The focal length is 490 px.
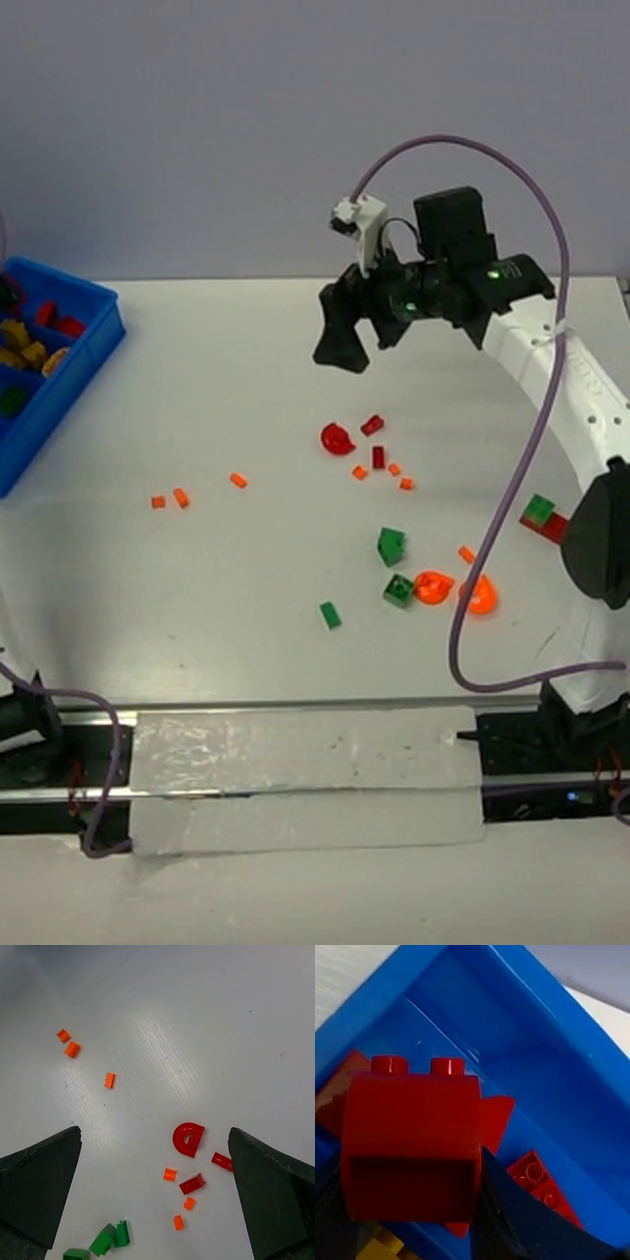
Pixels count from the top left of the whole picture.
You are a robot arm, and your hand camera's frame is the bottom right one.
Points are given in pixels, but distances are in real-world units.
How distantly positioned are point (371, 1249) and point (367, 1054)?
0.095 m

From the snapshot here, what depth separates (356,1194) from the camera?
11.8 cm

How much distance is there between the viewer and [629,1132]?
0.643 feet

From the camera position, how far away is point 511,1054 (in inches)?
8.13

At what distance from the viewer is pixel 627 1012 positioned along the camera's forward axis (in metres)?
0.285

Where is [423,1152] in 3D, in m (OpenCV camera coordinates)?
(-0.012, 0.012, 0.115)

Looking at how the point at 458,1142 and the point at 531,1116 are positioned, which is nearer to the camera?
the point at 458,1142

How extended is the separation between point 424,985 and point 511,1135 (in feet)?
0.285

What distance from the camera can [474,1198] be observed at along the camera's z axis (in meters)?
0.120

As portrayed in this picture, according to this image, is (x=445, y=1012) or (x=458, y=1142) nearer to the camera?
(x=458, y=1142)

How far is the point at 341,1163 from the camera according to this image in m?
0.113

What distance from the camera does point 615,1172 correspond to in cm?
23.5

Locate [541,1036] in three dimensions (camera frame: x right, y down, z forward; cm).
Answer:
(2.5, -2.4, 18.0)

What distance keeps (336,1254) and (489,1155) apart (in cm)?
5.0

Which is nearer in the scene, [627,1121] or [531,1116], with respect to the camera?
[627,1121]

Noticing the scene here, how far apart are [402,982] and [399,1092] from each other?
1.69 inches

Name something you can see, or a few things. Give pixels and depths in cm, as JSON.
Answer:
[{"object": "red brick", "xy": [409, 1142], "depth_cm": 11.6}]

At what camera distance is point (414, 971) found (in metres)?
0.148
